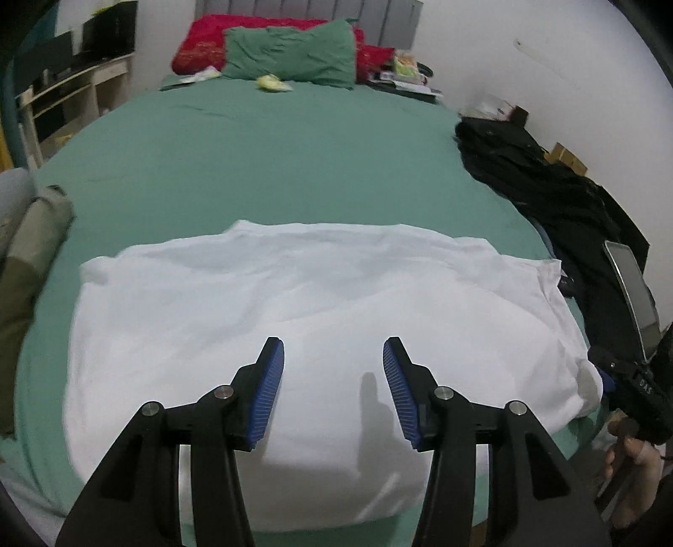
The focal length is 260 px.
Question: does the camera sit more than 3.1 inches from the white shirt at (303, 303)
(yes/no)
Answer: Yes

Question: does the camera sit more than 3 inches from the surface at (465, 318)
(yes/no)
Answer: Yes

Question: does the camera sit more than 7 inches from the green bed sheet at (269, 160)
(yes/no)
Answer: Yes

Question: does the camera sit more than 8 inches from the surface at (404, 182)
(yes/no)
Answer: Yes

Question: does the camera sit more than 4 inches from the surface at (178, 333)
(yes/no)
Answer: Yes

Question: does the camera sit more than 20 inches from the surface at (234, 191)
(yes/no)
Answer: No

